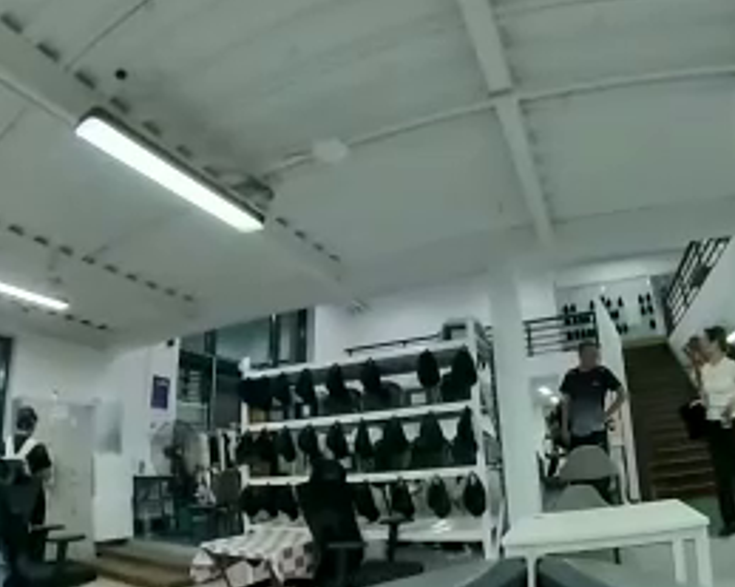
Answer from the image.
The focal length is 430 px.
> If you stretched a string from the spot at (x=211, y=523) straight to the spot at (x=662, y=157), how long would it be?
They're about 19.4 feet apart.
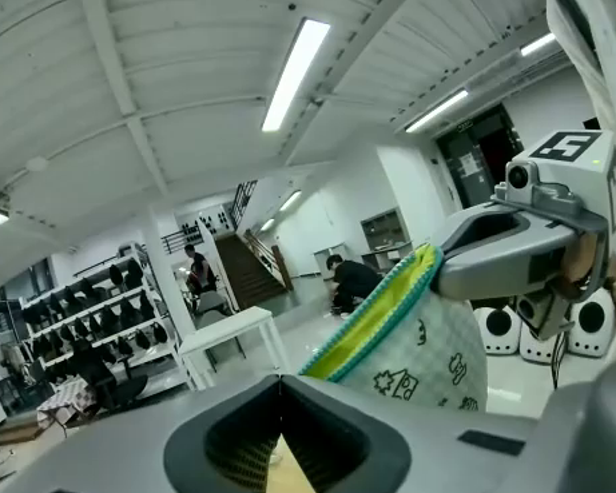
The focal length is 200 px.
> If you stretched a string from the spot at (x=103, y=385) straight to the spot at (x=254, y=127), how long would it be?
They're about 11.4 feet apart.
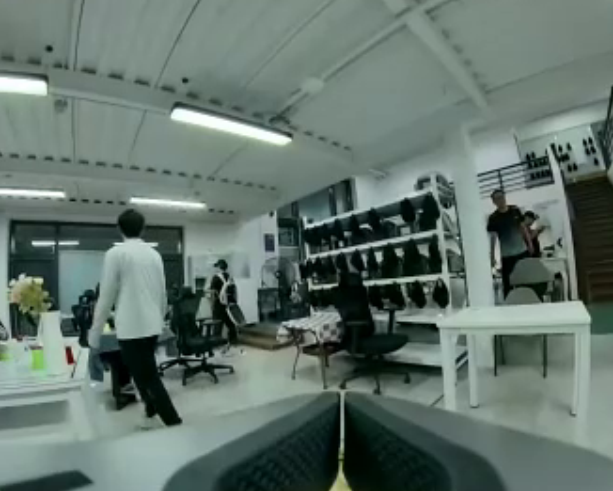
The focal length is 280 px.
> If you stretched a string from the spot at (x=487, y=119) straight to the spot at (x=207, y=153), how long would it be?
They're about 11.3 feet apart.
